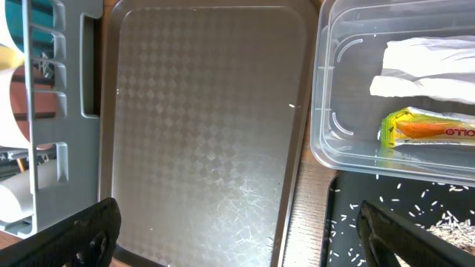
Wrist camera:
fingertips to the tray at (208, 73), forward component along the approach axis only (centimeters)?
About 24.6 cm.
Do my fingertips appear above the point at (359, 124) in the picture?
Nope.
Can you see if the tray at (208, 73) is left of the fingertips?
Yep.
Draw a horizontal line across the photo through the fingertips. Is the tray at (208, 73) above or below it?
Above.
